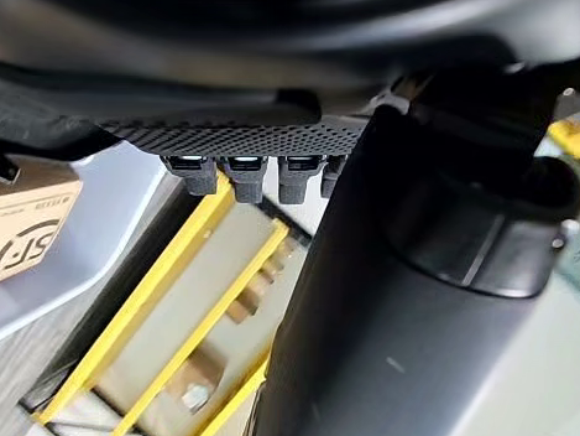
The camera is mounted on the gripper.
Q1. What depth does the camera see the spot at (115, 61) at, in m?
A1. 0.050

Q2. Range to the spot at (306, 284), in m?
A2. 0.071

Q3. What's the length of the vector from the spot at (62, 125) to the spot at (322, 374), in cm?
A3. 38.4

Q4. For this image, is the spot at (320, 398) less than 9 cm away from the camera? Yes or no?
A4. yes

